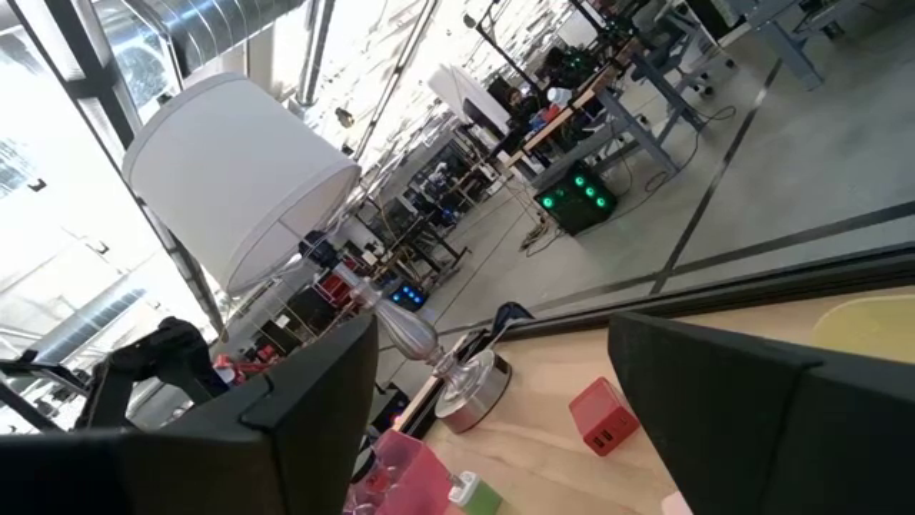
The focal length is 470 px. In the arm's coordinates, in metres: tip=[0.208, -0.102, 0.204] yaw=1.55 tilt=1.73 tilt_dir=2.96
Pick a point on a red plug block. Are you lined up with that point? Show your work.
Red plug block: pixel (605, 419)
Spot straight below the gripper: below the picture
Error right in the picture ≈ -0.034 m
Error up in the picture ≈ 0.261 m
Picture right, in the arm's axes = (cos(yaw), sin(yaw)) = (cos(1.55), sin(1.55)) = (0.021, 1.000)
Picture up, in the arm's axes = (-sin(yaw), cos(yaw)) = (-1.000, 0.021)
Move = error right × picture right + error up × picture up = -0.034 × (0.021, 1.000) + 0.261 × (-1.000, 0.021) = (-0.262, -0.029) m
Goal = tip + move = (0.208, -0.102) + (-0.262, -0.029) = (-0.054, -0.131) m
Distance to move = √((-0.262)² + (-0.029)²) = 0.264 m
Lined up (within 0.02 m)? 0.264 ≥ 0.02, so no
